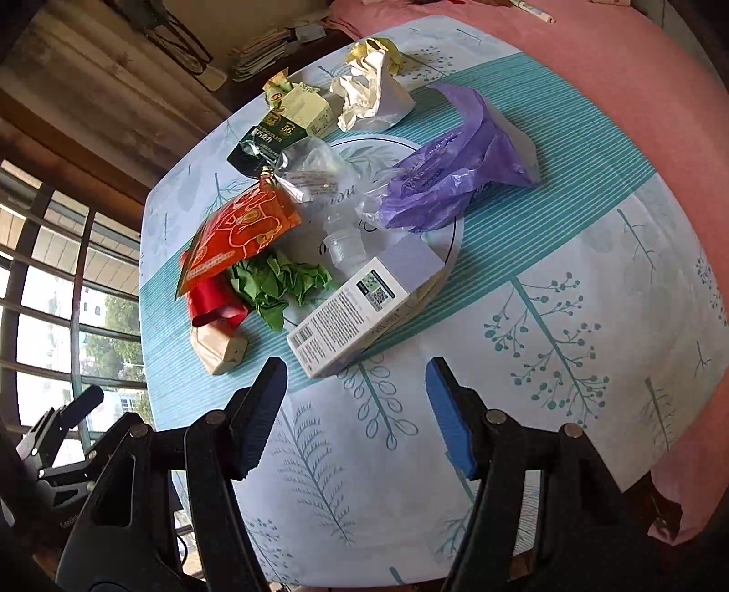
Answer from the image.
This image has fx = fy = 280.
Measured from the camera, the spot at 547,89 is 21.7 cm away.
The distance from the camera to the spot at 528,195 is 20.0 cm.
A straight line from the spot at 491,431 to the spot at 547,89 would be 36.5 cm long.
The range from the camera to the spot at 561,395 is 15.4 cm.
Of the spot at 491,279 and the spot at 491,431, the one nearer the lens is the spot at 491,431.
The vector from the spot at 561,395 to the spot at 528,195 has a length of 16.4 cm.
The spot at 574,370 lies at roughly 15.5 cm from the camera.
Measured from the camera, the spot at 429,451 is 17.6 cm away.
